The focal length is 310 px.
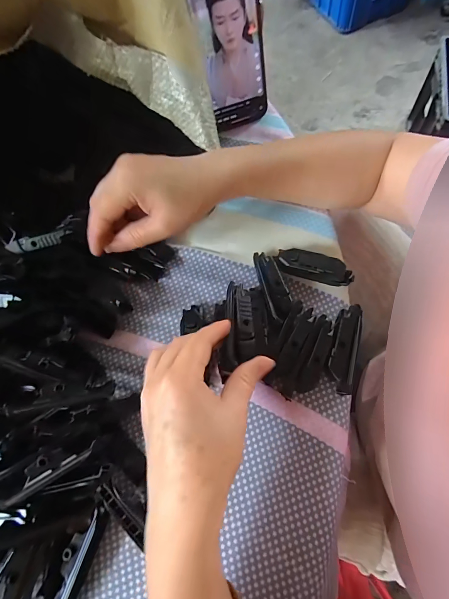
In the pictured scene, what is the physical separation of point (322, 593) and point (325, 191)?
33.6cm

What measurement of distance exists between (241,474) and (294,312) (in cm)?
14.6

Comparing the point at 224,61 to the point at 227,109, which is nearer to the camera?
the point at 224,61

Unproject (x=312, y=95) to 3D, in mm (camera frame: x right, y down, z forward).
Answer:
(448, -1026, 1535)

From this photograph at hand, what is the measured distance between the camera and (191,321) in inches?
11.53

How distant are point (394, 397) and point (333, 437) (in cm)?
7.9

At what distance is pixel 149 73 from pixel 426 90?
4.499 ft

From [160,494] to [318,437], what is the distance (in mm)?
143

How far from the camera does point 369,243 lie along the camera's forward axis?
0.395m

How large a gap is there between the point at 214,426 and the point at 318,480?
0.128 meters

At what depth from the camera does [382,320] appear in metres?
0.421

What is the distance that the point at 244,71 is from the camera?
35.3 cm

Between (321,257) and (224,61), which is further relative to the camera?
(224,61)

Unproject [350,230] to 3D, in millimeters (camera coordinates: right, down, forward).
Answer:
(168, -91, 398)

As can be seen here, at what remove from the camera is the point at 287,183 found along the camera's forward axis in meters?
0.287

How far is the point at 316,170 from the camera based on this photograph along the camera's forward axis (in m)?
0.291

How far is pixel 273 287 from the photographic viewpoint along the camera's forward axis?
287 mm

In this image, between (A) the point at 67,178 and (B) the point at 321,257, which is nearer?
(B) the point at 321,257

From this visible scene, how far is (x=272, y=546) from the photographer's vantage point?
0.769ft

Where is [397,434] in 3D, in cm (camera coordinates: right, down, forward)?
(15.8, 12.3, 26.9)

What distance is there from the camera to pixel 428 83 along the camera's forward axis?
3.788 ft

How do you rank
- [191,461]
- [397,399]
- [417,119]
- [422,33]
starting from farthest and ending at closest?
1. [422,33]
2. [417,119]
3. [397,399]
4. [191,461]

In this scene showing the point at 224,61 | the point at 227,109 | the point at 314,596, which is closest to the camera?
the point at 314,596
